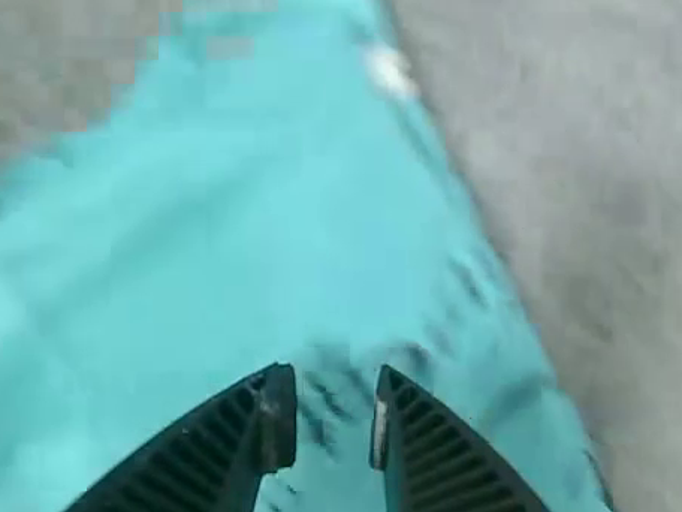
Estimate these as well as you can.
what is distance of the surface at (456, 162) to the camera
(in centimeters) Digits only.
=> 18
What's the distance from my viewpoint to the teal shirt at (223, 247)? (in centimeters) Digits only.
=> 16
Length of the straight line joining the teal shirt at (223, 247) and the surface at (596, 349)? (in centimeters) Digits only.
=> 11
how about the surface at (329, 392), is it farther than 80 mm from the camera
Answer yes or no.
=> yes
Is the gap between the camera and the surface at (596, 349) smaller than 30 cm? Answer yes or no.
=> yes
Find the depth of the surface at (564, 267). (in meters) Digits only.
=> 0.18
